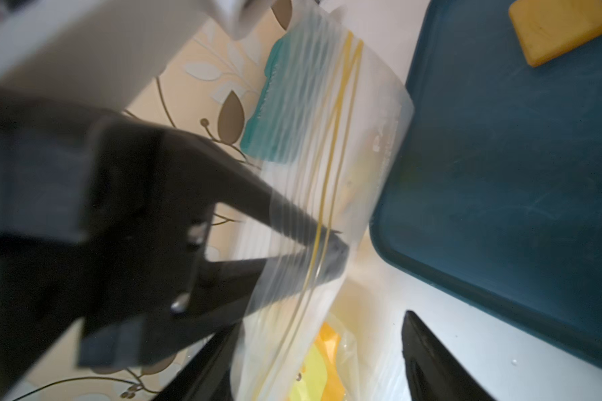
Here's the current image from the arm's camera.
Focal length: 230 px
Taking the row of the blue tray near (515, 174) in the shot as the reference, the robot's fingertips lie below it.
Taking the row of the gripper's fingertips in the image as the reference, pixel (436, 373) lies below it.
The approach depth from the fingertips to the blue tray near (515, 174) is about 7.1 cm.
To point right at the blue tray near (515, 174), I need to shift 12.1 cm to the right and 3.7 cm up.
